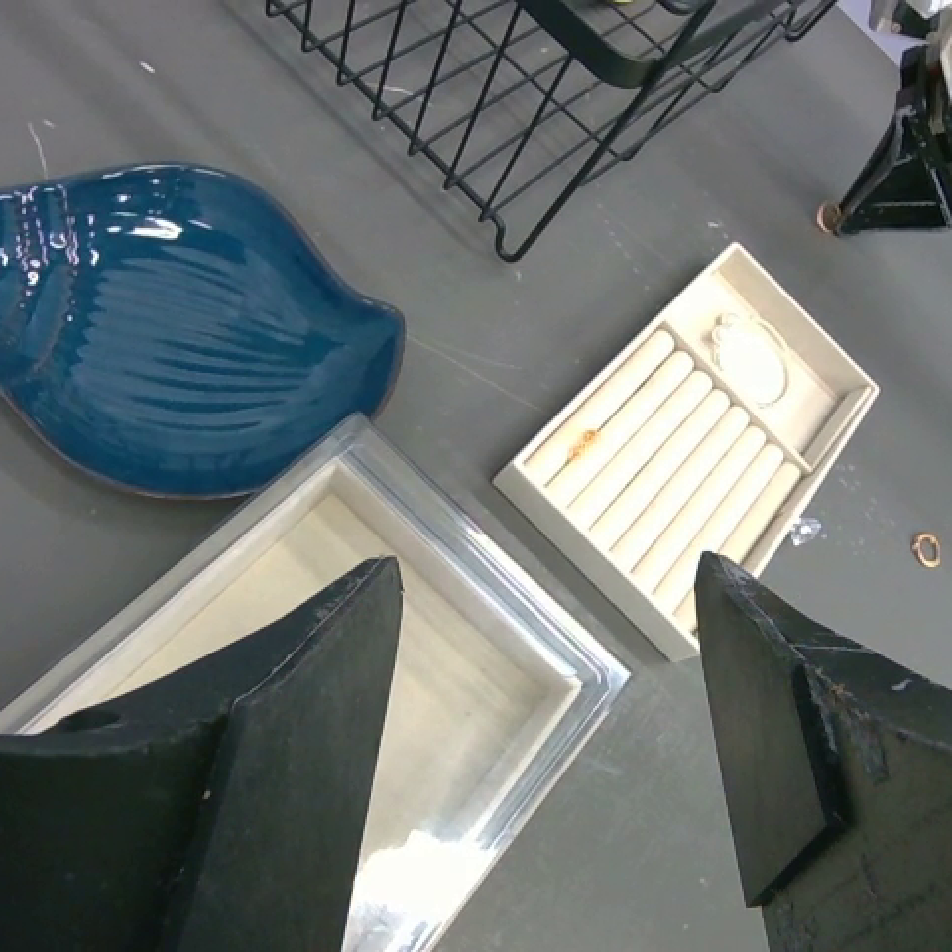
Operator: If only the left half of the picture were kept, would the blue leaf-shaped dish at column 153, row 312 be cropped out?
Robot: no
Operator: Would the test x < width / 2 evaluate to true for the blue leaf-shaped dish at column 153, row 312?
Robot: yes
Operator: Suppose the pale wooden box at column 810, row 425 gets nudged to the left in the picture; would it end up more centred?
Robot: yes
